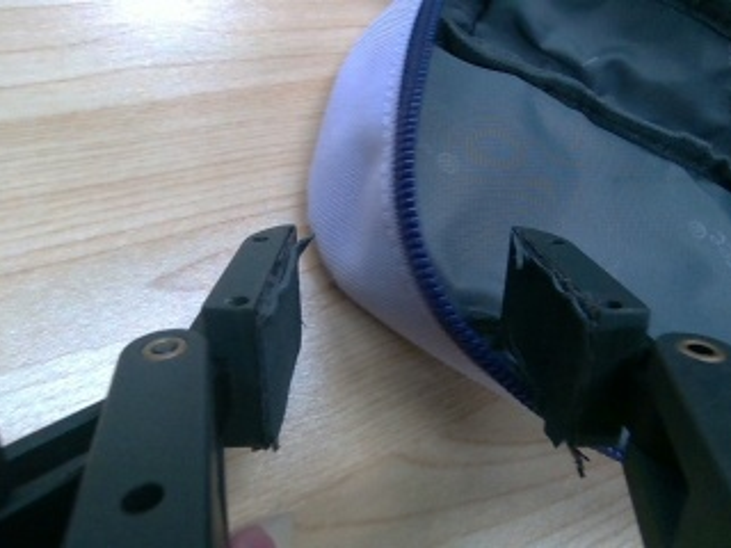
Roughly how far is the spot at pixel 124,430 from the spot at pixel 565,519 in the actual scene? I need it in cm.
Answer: 10.2 cm
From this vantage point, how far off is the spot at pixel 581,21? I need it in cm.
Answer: 16.0 cm
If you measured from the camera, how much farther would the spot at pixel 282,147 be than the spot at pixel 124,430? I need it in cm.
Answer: 7.2 cm
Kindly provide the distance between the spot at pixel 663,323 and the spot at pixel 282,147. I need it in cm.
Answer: 11.4 cm
